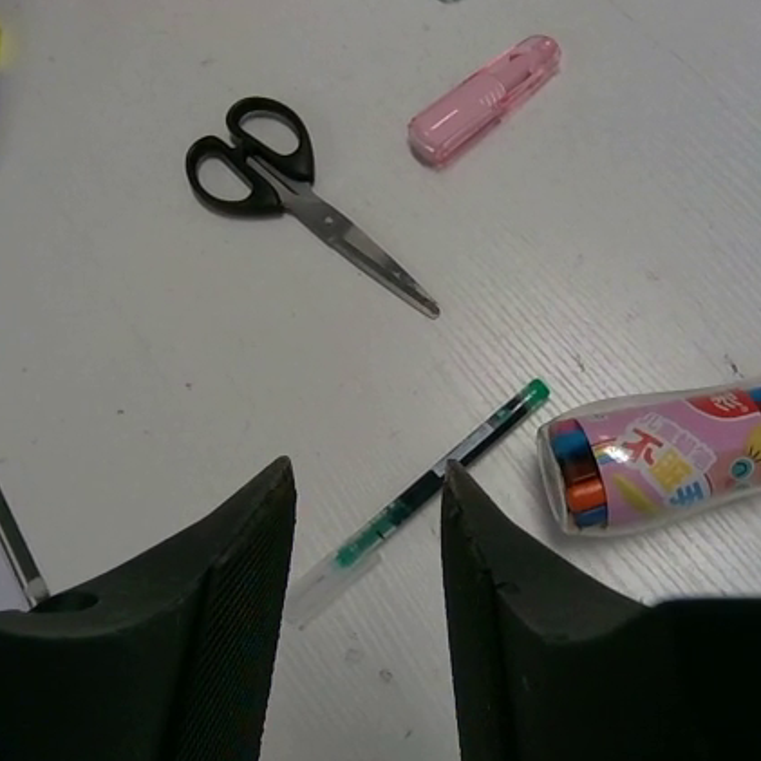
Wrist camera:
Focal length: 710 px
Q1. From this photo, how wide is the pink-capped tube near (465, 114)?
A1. 1.0 inches.

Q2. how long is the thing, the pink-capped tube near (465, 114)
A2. 3.5 inches.

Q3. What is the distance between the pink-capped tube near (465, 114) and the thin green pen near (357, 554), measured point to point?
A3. 8.3 inches.

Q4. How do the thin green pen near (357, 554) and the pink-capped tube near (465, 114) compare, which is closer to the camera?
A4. The thin green pen.

